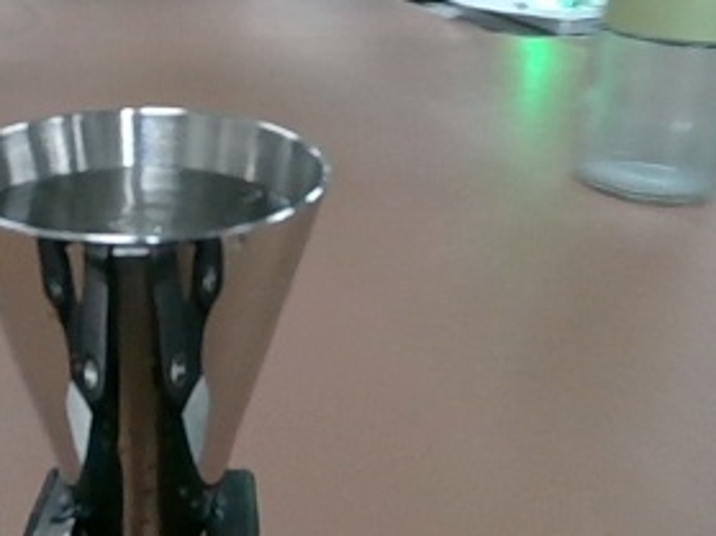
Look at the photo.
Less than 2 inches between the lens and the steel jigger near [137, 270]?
No.

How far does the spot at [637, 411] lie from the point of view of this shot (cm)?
34 centimeters.

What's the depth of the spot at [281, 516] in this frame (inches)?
11 inches.

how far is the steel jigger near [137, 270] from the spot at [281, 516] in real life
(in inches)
7 inches.

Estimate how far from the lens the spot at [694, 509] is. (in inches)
12 inches.

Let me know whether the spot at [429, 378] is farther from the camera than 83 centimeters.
No.

